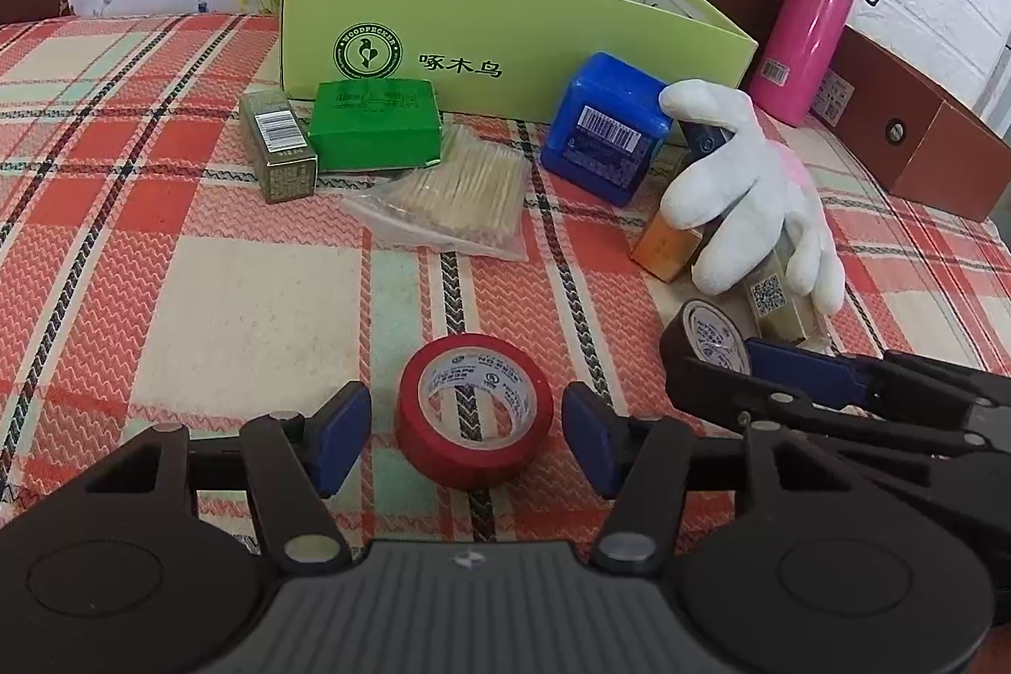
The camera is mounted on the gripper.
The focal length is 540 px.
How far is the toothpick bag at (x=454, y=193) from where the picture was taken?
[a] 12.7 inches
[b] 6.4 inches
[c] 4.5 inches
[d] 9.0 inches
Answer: d
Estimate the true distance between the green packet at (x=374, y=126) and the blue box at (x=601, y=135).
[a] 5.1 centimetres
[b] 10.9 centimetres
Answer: b
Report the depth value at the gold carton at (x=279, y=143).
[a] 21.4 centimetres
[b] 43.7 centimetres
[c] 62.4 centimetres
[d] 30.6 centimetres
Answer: a
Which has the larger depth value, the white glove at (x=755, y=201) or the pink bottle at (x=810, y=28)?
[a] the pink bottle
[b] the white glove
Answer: a
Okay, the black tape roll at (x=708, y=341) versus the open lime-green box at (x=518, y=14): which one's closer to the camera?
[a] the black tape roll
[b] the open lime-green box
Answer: a
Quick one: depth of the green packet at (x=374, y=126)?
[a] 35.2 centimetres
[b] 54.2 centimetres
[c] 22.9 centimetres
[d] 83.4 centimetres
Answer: c
